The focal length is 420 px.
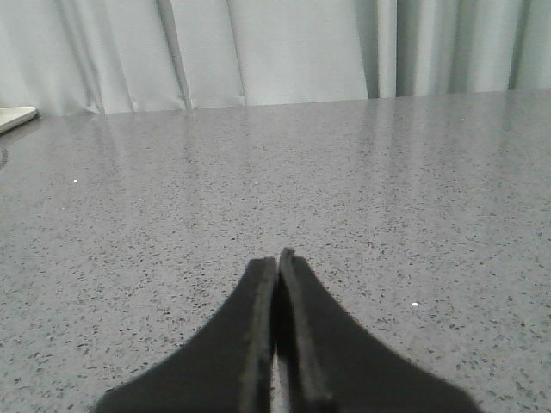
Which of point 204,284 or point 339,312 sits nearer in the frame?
point 339,312

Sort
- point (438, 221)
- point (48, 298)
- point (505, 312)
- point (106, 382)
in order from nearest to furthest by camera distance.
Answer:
point (106, 382), point (505, 312), point (48, 298), point (438, 221)

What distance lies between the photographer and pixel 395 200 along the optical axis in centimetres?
34.5

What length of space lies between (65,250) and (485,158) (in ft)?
1.238

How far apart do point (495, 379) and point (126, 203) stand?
30.3cm

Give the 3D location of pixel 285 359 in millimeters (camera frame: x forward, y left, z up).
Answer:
(93, -2, -38)

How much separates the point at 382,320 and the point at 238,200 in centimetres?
17.8

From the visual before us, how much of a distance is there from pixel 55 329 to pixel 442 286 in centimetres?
21.6

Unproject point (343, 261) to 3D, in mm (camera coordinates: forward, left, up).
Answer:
(271, -43, -47)

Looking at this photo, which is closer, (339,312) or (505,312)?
(339,312)

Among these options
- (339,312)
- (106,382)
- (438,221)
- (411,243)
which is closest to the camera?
(339,312)

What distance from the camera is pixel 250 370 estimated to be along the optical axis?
2.61 inches

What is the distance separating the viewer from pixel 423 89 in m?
0.681

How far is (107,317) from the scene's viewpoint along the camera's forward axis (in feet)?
0.779

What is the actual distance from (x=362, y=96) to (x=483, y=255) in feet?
1.489

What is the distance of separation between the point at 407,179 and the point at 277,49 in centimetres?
36.3

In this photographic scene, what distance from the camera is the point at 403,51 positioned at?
67.8cm

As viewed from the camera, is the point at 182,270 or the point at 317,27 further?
the point at 317,27

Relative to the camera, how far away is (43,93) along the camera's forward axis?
2.259 feet

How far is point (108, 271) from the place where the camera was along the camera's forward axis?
0.278m

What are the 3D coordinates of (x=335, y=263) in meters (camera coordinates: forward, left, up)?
(0.268, -0.037, -0.049)

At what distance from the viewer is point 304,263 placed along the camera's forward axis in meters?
0.115

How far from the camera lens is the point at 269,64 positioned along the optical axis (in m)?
0.667
